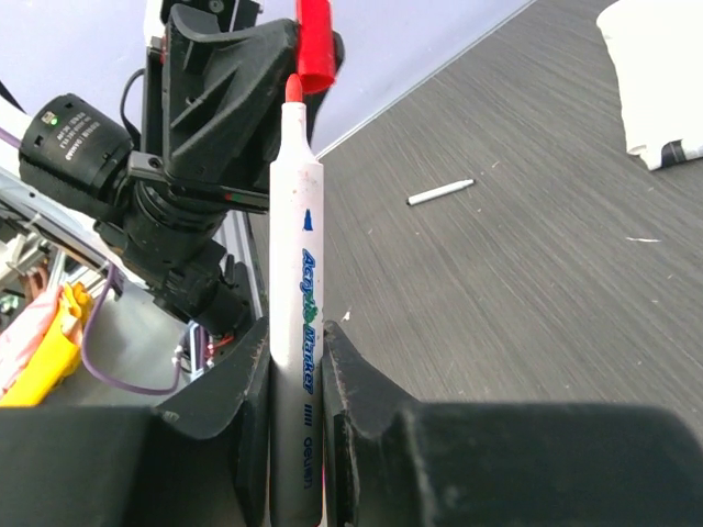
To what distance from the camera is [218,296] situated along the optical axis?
0.590m

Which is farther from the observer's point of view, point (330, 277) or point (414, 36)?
point (414, 36)

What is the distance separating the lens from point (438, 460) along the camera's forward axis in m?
0.032

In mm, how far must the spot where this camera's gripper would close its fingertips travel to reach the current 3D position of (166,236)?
172

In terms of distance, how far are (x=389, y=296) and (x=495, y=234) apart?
0.129m

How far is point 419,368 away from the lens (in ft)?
1.525

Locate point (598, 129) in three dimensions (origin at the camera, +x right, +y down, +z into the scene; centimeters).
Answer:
(25.5, -14.0, 52.1)

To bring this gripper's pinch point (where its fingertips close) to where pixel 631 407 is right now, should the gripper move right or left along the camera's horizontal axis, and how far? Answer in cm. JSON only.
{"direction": "right", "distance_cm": 3.8}

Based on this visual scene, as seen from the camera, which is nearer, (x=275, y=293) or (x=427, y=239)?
(x=275, y=293)

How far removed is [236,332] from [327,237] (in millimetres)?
176

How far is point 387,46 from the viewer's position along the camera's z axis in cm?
76.4

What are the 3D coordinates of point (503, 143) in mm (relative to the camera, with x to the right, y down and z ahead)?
(177, -142, 580)

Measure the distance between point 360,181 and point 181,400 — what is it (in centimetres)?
62.1

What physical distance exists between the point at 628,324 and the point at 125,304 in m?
0.777

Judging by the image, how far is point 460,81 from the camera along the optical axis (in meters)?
0.693

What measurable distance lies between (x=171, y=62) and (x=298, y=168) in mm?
145

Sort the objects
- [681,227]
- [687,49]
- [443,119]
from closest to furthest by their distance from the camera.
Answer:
[681,227] → [687,49] → [443,119]

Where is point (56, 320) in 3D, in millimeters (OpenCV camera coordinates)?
(-536, 103, 810)

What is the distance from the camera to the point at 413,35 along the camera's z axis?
2.508 feet

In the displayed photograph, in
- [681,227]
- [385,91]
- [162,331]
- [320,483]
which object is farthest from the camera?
[385,91]

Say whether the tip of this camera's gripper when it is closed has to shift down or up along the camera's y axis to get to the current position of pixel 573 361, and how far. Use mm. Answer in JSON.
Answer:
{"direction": "down", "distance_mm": 60}

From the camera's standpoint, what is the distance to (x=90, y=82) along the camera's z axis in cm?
66.7

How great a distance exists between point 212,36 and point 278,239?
0.132 m

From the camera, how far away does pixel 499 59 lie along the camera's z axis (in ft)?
2.216

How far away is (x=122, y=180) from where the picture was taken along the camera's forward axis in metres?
0.278

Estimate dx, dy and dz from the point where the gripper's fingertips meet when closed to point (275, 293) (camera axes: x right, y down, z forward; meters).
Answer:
(0.000, -0.013, -0.040)

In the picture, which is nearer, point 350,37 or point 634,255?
point 634,255
